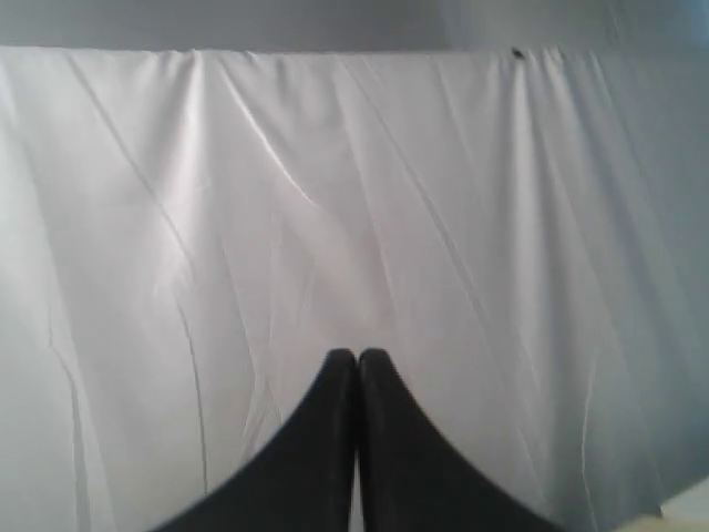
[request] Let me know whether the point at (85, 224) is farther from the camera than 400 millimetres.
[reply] yes
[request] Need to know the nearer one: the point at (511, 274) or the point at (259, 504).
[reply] point at (259, 504)
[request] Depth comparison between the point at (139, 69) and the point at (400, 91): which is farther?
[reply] point at (400, 91)
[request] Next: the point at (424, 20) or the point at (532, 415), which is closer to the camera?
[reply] point at (532, 415)
